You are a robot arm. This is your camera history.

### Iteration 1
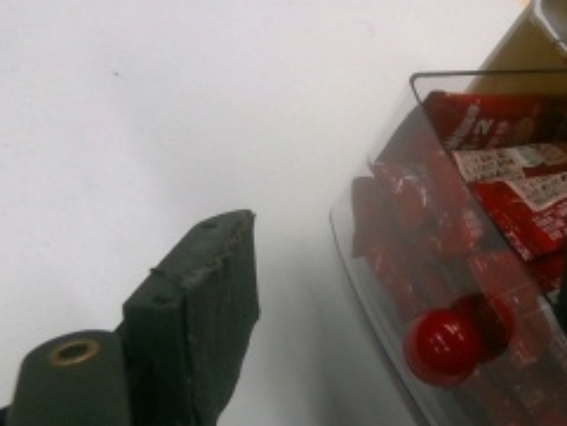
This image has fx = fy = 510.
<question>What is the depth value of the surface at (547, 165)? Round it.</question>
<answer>0.14 meters</answer>
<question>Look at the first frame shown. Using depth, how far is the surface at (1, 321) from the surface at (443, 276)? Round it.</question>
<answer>0.12 meters</answer>
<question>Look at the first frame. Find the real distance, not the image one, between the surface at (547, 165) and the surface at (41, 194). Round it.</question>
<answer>0.16 meters</answer>

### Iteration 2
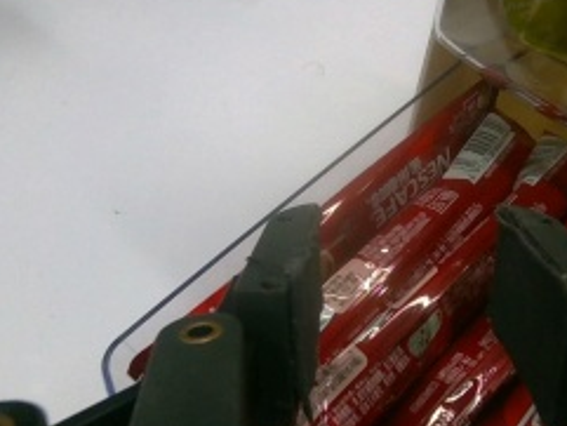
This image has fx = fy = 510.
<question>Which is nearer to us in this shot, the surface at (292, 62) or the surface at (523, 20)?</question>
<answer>The surface at (523, 20)</answer>
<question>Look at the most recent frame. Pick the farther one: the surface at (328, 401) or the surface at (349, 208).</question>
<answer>The surface at (349, 208)</answer>
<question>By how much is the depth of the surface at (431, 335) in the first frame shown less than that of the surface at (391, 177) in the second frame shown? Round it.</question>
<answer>0.03 meters</answer>
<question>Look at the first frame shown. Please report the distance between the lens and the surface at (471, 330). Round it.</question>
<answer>0.11 meters</answer>
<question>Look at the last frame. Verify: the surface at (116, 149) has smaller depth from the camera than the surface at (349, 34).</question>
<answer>Yes</answer>
